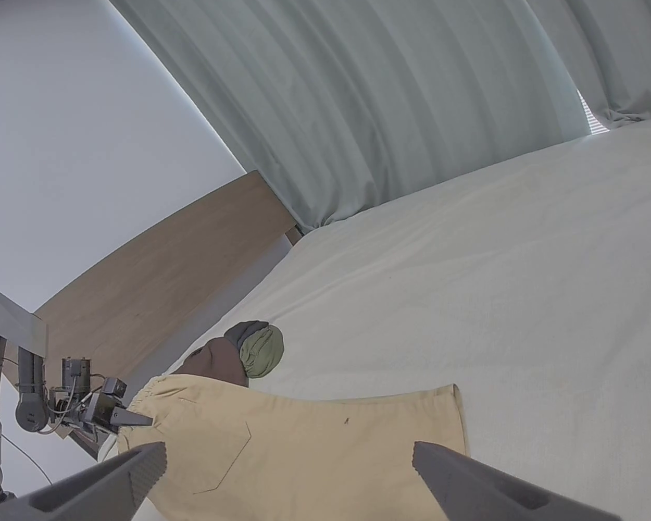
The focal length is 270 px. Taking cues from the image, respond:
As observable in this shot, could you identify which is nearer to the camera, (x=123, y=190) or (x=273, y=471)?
(x=273, y=471)

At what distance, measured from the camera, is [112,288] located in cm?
80.9

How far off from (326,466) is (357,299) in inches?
14.83

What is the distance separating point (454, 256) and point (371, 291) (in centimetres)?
18.9

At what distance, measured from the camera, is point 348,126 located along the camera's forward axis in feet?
3.84

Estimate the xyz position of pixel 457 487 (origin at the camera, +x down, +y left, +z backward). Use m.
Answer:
(0.064, -0.042, -0.059)

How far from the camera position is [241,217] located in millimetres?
1333

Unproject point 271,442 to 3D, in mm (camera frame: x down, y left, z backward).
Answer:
(238, 67, -299)

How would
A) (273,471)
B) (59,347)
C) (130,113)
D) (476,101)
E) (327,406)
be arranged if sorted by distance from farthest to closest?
(130,113), (476,101), (59,347), (327,406), (273,471)

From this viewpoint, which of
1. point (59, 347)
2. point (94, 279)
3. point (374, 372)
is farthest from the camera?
point (94, 279)

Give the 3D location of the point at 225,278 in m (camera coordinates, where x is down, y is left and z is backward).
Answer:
(0.073, 0.447, -1.165)

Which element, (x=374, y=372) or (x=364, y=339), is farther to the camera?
(x=364, y=339)

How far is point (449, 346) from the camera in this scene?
0.34 metres

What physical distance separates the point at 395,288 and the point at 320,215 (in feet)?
3.29

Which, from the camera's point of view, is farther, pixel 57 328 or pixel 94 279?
pixel 94 279

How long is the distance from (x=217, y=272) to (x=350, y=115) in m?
0.91

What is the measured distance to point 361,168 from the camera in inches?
48.99

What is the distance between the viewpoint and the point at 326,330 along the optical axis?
54.5 cm

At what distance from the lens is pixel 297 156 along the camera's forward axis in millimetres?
1383

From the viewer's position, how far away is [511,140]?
90.9 cm

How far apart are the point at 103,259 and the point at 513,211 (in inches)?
50.31

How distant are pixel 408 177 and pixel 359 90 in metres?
0.42

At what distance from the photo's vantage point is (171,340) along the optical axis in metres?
0.92
